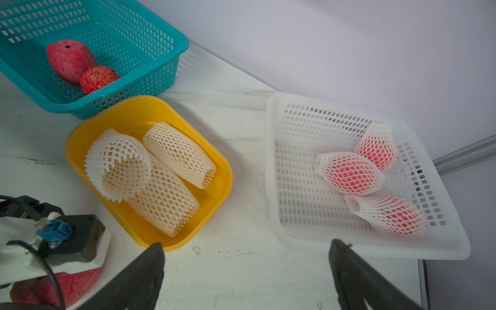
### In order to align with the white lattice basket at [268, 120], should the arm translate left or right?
Right.

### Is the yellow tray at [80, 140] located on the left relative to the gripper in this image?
Yes.

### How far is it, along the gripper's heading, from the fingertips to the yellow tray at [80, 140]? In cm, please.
18.7cm.

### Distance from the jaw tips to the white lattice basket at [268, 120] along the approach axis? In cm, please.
23.7cm.

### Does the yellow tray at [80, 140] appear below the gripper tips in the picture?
No.

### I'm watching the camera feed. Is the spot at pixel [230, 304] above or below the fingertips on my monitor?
Below.

